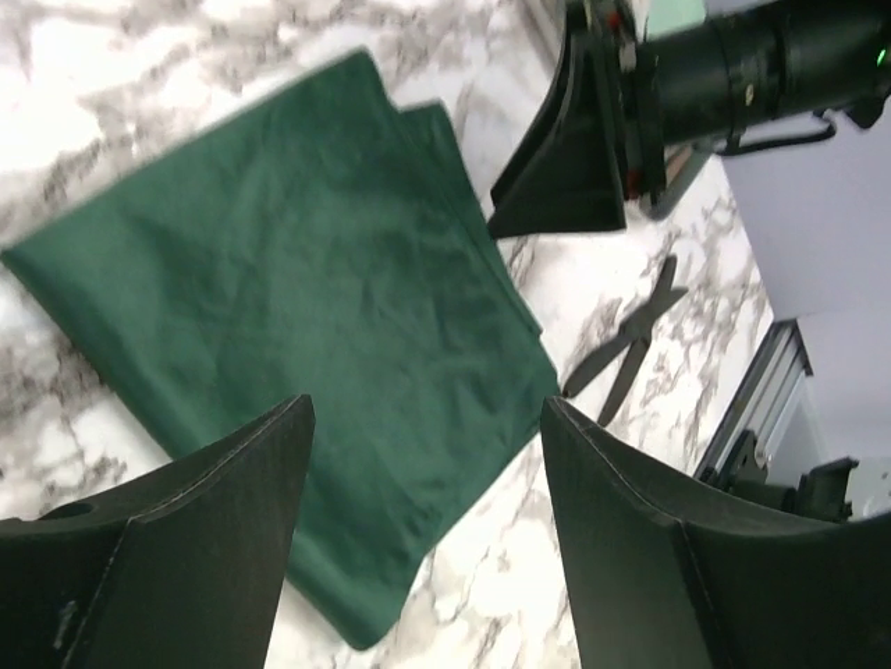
<question>Taking the marble as zero, is the gripper's sideways error toward the camera's right or left?</question>
<answer>right</answer>
<question>Of the two upright gridlines in a rule-of-thirds overlay, which one, left or right, is more distant from the marble?</question>
<answer>right</answer>
<question>After a horizontal flip of this frame, like a selfie preview, where would the cloth @ (304,250) appear: right or left?</question>
<answer>right</answer>
